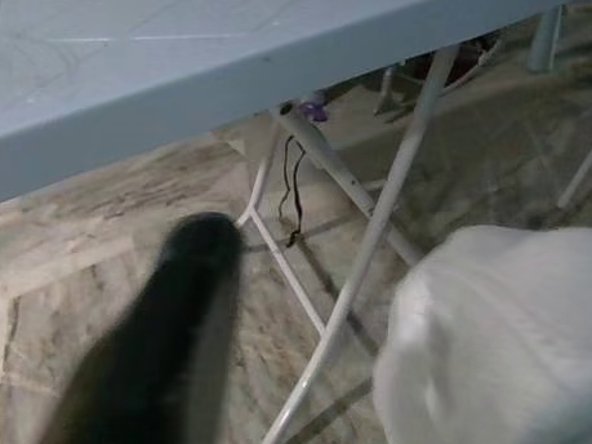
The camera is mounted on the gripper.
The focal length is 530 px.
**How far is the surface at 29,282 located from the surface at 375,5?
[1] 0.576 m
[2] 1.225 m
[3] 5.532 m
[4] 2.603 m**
[2]

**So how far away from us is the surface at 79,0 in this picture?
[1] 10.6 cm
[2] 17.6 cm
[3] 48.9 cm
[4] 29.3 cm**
[3]

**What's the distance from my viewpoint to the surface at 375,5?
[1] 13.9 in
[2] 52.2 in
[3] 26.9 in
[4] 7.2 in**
[1]

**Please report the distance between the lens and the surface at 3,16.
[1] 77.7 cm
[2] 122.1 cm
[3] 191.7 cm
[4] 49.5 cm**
[4]

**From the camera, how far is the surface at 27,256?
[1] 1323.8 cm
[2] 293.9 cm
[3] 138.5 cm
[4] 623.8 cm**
[3]

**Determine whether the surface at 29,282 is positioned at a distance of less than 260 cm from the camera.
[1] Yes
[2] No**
[1]

